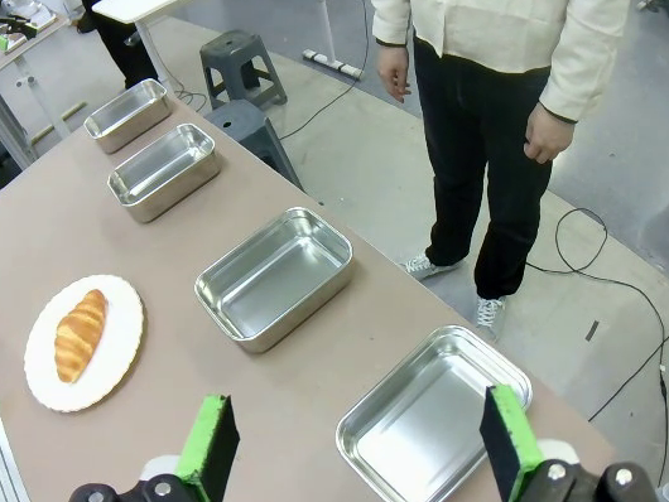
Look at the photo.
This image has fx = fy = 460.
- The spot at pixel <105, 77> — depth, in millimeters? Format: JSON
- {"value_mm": 2926}
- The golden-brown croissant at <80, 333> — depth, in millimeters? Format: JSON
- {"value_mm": 564}
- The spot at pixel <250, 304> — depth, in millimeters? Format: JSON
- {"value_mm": 593}
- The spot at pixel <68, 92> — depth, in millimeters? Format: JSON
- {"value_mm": 2931}
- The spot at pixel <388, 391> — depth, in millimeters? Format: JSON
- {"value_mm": 457}
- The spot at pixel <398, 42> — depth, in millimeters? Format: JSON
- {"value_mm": 911}
